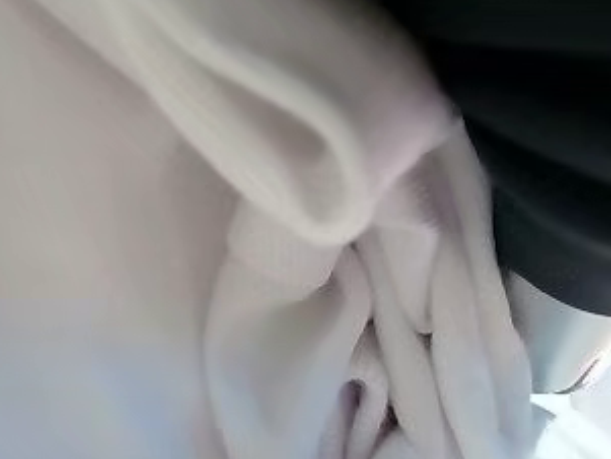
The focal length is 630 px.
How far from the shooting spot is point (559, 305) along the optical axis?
74 millimetres

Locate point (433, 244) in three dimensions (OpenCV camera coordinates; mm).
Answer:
(14, 2, 72)

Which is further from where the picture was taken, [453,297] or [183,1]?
[453,297]

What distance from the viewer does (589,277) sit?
0.068 meters

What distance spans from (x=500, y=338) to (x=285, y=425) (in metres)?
0.028

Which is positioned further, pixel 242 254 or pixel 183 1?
pixel 242 254

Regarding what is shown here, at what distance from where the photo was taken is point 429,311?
0.256 ft

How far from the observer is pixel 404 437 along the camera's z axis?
0.082 metres

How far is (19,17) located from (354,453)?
0.214 feet

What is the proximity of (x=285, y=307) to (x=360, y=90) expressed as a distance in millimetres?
31

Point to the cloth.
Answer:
(80, 386)

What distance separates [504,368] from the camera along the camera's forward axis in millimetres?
80

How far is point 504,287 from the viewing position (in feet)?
0.251

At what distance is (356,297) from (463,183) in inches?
0.70

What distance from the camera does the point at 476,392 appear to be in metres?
0.081

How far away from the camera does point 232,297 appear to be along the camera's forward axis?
2.95 inches

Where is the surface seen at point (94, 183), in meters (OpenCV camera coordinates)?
(-0.024, -0.005, 0.072)

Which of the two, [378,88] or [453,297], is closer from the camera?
[378,88]
